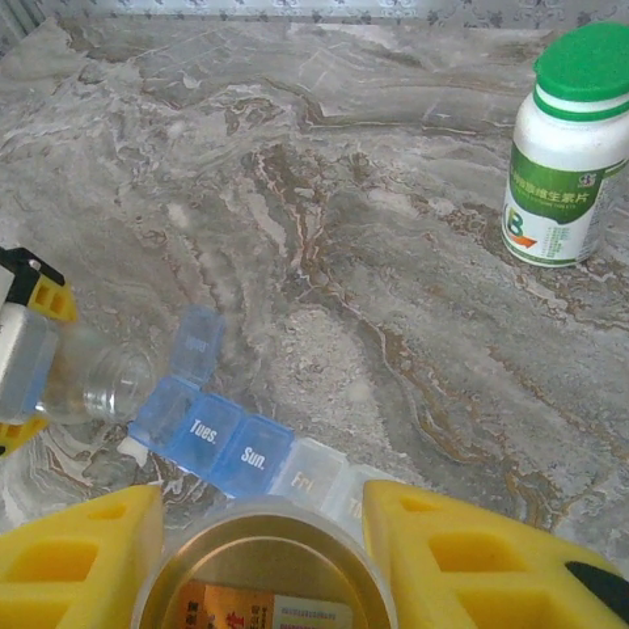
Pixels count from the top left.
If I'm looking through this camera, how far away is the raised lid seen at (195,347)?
30.9cm or so.
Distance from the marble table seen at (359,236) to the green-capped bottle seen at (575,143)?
13.4cm or so.
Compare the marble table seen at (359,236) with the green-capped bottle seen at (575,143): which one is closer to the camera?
The green-capped bottle is the nearer one.
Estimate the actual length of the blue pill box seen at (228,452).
4.2cm, roughly.
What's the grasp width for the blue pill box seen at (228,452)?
Around 2.8cm across.
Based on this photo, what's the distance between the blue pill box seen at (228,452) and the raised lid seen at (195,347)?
Around 7.9cm.
